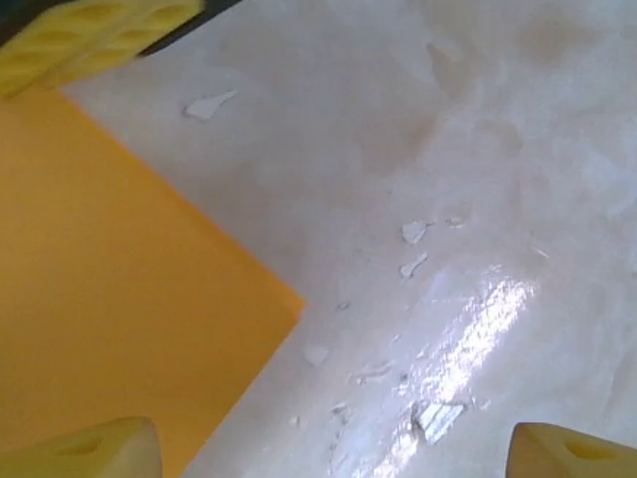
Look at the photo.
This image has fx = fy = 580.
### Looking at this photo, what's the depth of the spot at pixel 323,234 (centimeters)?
17.1

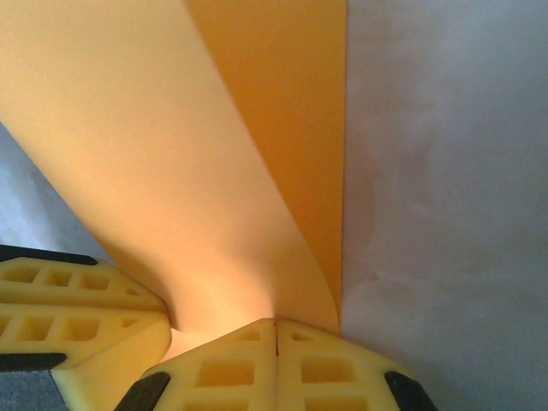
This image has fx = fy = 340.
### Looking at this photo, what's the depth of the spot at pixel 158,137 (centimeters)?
8.2

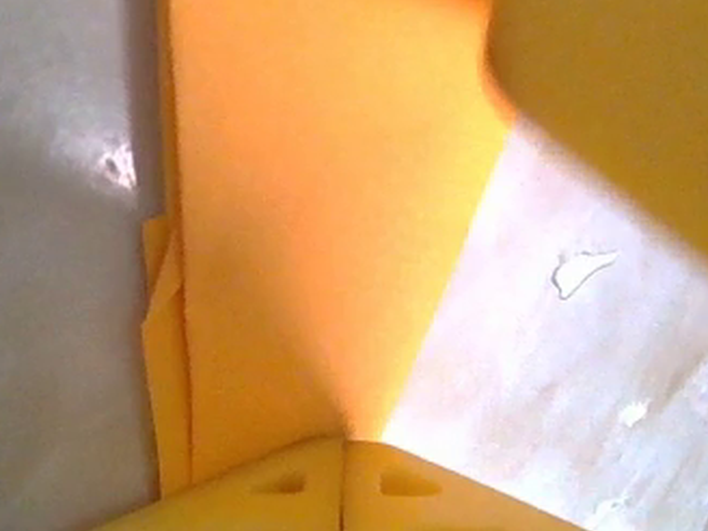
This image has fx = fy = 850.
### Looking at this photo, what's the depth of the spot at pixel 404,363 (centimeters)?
9.6

